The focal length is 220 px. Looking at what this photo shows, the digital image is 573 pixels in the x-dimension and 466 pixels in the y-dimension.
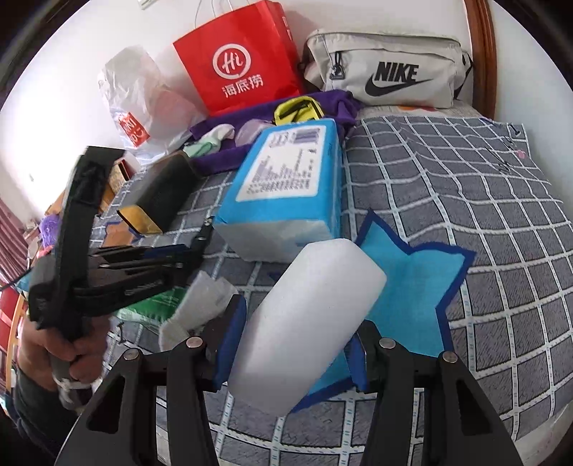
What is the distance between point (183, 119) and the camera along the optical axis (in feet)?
1.389

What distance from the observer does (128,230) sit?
31.6 cm

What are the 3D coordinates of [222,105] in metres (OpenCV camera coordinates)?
(-0.160, -0.321, 0.424)

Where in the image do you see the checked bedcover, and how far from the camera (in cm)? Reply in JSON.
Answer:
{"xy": [465, 200], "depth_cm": 16.6}

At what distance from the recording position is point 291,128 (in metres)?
0.220

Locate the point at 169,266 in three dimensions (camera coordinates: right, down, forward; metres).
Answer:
(-0.099, 0.018, 0.160)

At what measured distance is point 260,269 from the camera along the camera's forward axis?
19.0 cm

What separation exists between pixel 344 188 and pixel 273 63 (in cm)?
33.4

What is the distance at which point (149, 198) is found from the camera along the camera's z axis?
9.54 inches

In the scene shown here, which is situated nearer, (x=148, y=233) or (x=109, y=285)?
(x=109, y=285)

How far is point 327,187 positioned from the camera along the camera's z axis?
153 mm

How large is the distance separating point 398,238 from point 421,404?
12.9 cm

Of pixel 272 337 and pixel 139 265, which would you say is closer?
pixel 272 337

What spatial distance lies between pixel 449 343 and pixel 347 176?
7.63 inches

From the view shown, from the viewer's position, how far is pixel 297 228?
0.147m

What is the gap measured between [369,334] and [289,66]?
18.42 inches

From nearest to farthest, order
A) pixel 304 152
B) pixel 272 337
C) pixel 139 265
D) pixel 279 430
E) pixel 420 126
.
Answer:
1. pixel 272 337
2. pixel 279 430
3. pixel 139 265
4. pixel 304 152
5. pixel 420 126

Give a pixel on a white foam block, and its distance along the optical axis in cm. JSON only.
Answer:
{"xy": [307, 322], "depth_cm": 8.2}

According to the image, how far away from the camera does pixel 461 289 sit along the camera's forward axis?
0.122m
